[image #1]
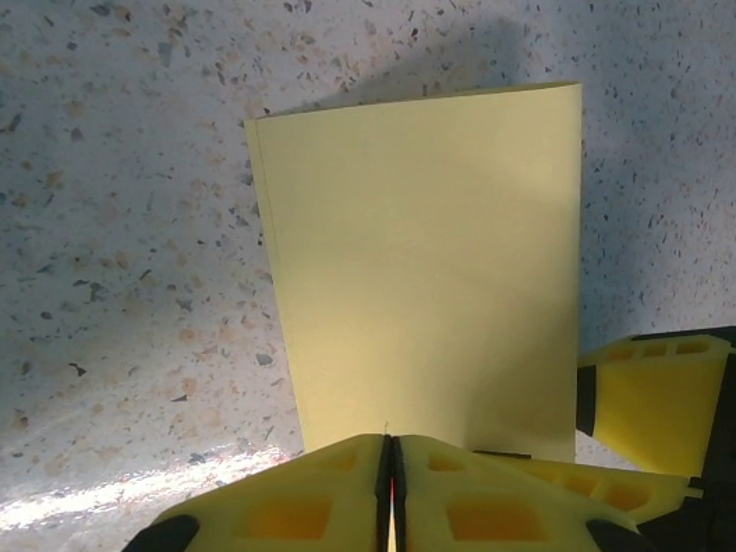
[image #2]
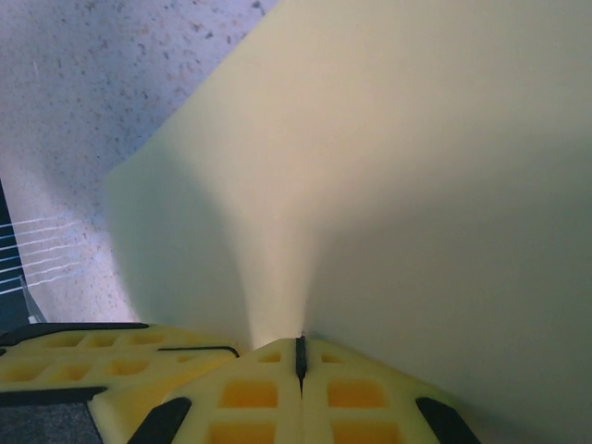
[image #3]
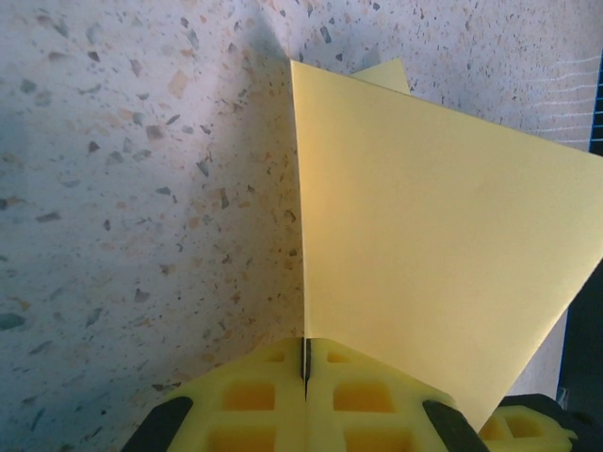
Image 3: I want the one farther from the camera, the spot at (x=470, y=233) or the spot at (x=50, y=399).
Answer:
the spot at (x=470, y=233)
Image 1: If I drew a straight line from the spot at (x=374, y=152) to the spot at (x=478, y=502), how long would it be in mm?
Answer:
81 mm
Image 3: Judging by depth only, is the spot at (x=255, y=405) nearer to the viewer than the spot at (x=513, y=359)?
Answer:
yes
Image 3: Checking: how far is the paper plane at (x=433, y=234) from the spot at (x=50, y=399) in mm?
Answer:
88 mm
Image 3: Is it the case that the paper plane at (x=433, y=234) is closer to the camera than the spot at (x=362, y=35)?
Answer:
yes
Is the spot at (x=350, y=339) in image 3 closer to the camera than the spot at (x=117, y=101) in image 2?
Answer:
yes
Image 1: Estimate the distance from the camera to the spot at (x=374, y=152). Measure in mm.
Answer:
125 mm
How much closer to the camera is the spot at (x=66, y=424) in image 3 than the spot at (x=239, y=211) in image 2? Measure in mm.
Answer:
39 mm
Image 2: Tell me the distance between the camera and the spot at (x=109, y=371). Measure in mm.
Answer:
91 mm
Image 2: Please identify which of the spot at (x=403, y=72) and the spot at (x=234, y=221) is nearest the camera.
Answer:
the spot at (x=403, y=72)
